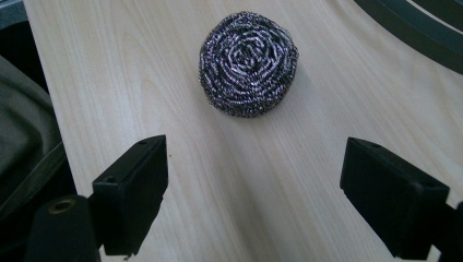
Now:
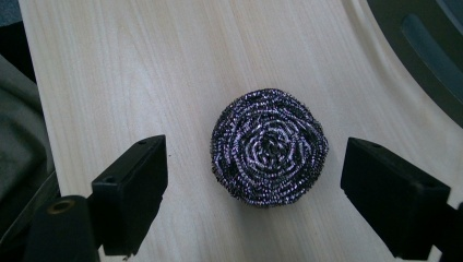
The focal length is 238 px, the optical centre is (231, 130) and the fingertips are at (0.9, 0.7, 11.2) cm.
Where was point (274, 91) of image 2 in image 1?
[249, 13]
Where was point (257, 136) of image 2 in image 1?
[237, 44]
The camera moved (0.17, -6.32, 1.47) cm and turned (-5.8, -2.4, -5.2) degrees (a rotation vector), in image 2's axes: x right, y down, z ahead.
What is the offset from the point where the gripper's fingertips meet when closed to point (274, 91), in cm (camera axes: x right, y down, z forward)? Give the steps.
Same point in image 1: (249, 13)
Lens distortion: small
Without the rotation = (249, 13) rotated by (5.8, 2.4, 5.2) degrees = (273, -17)
Shift in y = -17 - 91 = -108 px
Pixels from centre = -17 - 130 = -147 px
Depth = (focal length × move down - pixels from centre × move ahead) / shift = (238 × (-6.32) - (-147) × 1.47) / (-108) = (-1504.16 - (-216.09)) / (-108) = -1288.07 / (-108) = 11.9 cm
Right of the camera = (x - centre x) × depth / focal length = (274 - 231) × 11.9 / 238 = 2.1 cm
Down from the camera = (y - centre y) × depth / focal length = (91 - 130) × 11.9 / 238 = -2.0 cm
Offset = (right, down, depth) - fingertips = (2.1, -2.0, 11.9) - (0.9, 0.7, 11.2) = (1.2, -2.7, 0.7) cm
If I closed now, would that point be between the fingertips? no
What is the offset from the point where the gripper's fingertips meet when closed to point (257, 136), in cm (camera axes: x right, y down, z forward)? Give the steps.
Same point in image 1: (237, 44)
Lens distortion: small
Without the rotation = (237, 44) rotated by (5.8, 2.4, 5.2) degrees = (257, 17)
Shift in y = 17 - 136 = -119 px
Pixels from centre = 17 - 130 = -113 px
Depth = (focal length × move down - pixels from centre × move ahead) / shift = (238 × (-6.32) - (-113) × 1.47) / (-119) = (-1504.16 - (-166.11)) / (-119) = -1338.05 / (-119) = 11.2 cm
Right of the camera = (x - centre x) × depth / focal length = (257 - 231) × 11.2 / 238 = 1.2 cm
Down from the camera = (y - centre y) × depth / focal length = (136 - 130) × 11.2 / 238 = 0.3 cm
Offset = (right, down, depth) - fingertips = (1.2, 0.3, 11.2) - (0.9, 0.7, 11.2) = (0.3, -0.4, 0.0) cm
If I closed now, would that point be between the fingertips? yes
